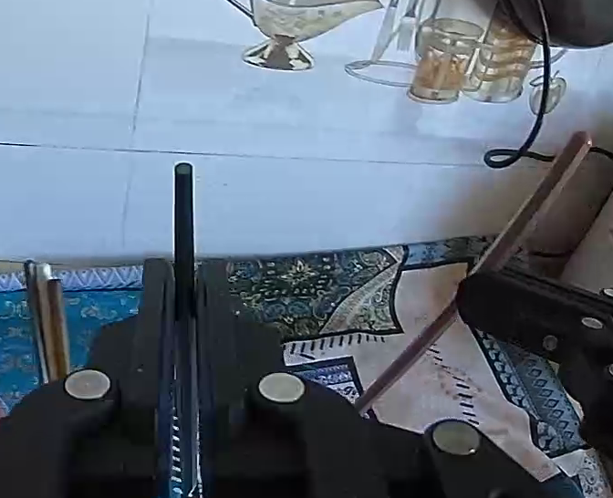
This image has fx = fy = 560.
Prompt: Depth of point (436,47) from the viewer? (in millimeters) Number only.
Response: 420

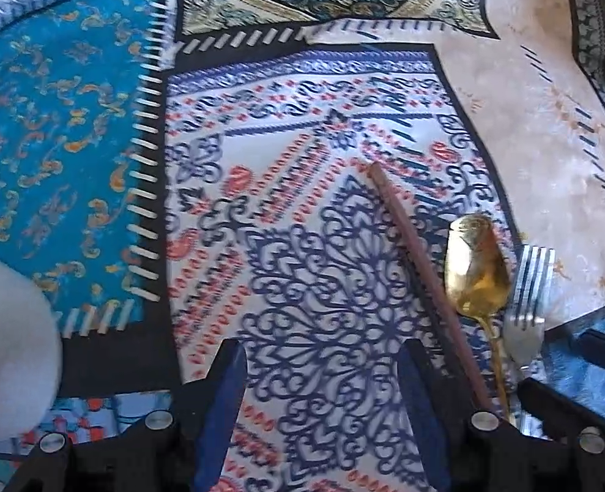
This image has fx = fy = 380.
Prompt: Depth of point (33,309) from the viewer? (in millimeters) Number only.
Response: 130

